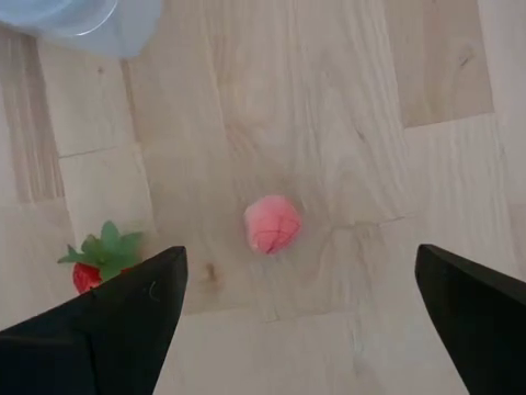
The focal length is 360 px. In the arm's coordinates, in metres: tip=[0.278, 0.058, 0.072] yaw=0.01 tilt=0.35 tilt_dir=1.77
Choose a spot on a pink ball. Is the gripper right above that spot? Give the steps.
Pink ball: pixel (273, 224)
Spot straight below the gripper: (297, 236)
Offset right in the picture ≈ -0.012 m
Offset up in the picture ≈ 0.006 m
Picture right, in the arm's axes = (cos(yaw), sin(yaw)) = (cos(0.01), sin(0.01)) = (1.000, 0.010)
Picture up, in the arm's axes = (-sin(yaw), cos(yaw)) = (-0.010, 1.000)
Move = offset right × picture right + offset up × picture up = -0.012 × (1.000, 0.010) + 0.006 × (-0.010, 1.000) = (-0.012, 0.006) m
Goal = tip + move = (0.278, 0.058) + (-0.012, 0.006) = (0.266, 0.064) m
Length of the move = √((-0.012)² + 0.006²) = 0.013 m
Lined up (within 0.02 m)? 0.013 < 0.02, so yes
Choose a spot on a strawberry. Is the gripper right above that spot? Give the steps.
Strawberry: pixel (99, 261)
Spot straight below the gripper: (297, 236)
Offset right in the picture ≈ -0.096 m
Offset up in the picture ≈ -0.013 m
Picture right, in the arm's axes = (cos(yaw), sin(yaw)) = (cos(0.01), sin(0.01)) = (1.000, 0.010)
Picture up, in the arm's axes = (-sin(yaw), cos(yaw)) = (-0.010, 1.000)
Move = offset right × picture right + offset up × picture up = -0.096 × (1.000, 0.010) + (-0.013) × (-0.010, 1.000) = (-0.096, -0.014) m
Goal = tip + move = (0.278, 0.058) + (-0.096, -0.014) = (0.182, 0.044) m
Length of the move = √((-0.096)² + (-0.014)²) = 0.097 m
Lined up (within 0.02 m)? 0.097 ≥ 0.02, so no
